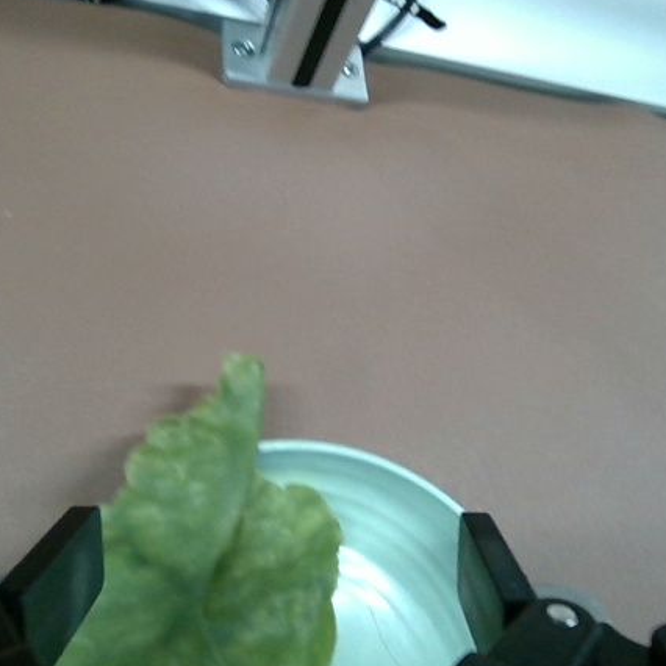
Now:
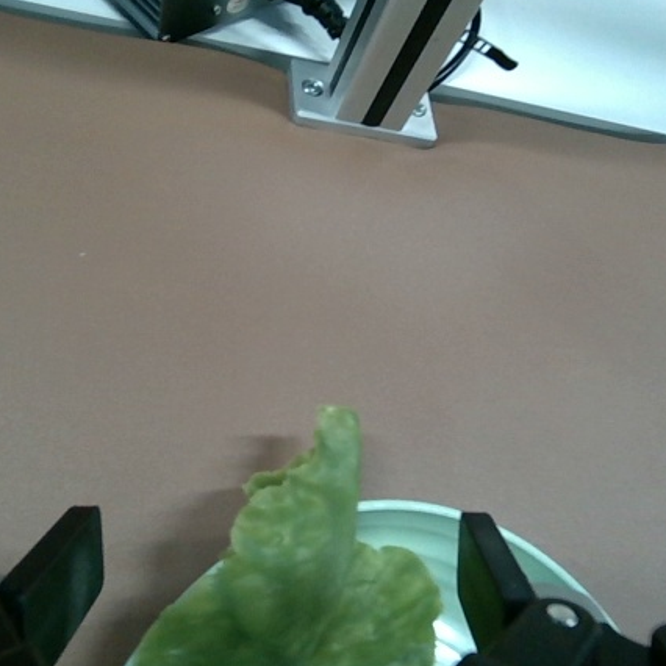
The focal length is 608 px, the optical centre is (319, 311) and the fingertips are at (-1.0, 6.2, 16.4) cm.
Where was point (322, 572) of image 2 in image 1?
[218, 503]
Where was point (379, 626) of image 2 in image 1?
[281, 555]
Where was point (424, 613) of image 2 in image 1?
[325, 544]
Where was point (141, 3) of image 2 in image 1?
out of view
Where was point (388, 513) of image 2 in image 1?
[295, 454]
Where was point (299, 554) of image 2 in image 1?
[193, 487]
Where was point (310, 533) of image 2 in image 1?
[206, 469]
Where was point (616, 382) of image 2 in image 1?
[536, 334]
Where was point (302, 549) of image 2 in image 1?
[197, 482]
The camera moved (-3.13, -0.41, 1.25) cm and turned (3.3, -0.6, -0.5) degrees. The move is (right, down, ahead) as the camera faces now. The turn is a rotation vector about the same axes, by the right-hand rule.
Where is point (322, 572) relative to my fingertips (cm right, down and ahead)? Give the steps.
Match in image 1: (218, 503)
Lens distortion: small
Without the rotation = (218, 503) rotated by (-3.3, 0.6, 0.5) degrees = (221, 541)
Shift in x = 221 - 322 = -101 px
Pixels from centre = 221 - 319 = -98 px
Depth = (focal length · move right - pixels from centre · move ahead) / shift = (608 · (-3.13) - (-98) · 1.25) / (-101) = (-1903.04 - (-122.5)) / (-101) = -1780.54 / (-101) = 17.6 cm
Right of the camera = (x - centre x) · depth / focal length = (322 - 319) · 17.6 / 608 = 0.1 cm
Down from the camera = (y - centre y) · depth / focal length = (572 - 311) · 17.6 / 608 = 7.6 cm
Offset = (right, down, depth) - fingertips = (0.1, 7.6, 17.6) - (-1.0, 6.2, 16.4) = (1.1, 1.4, 1.2) cm
Would the fingertips close on that exact spot? maybe
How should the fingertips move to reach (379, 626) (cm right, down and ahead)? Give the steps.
Match in image 1: (281, 555)
Lens distortion: small
Without the rotation = (281, 555) rotated by (-3.3, 0.6, 0.5) degrees = (284, 596)
Shift in x = 284 - 379 = -95 px
Pixels from centre = 284 - 319 = -35 px
Depth = (focal length · move right - pixels from centre · move ahead) / shift = (608 · (-3.13) - (-35) · 1.25) / (-95) = (-1903.04 - (-43.75)) / (-95) = -1859.29 / (-95) = 19.6 cm
Right of the camera = (x - centre x) · depth / focal length = (379 - 319) · 19.6 / 608 = 1.9 cm
Down from the camera = (y - centre y) · depth / focal length = (626 - 311) · 19.6 / 608 = 10.2 cm
Offset = (right, down, depth) - fingertips = (1.9, 10.2, 19.6) - (-1.0, 6.2, 16.4) = (2.9, 4.0, 3.2) cm
Would the fingertips close on that exact spot? no
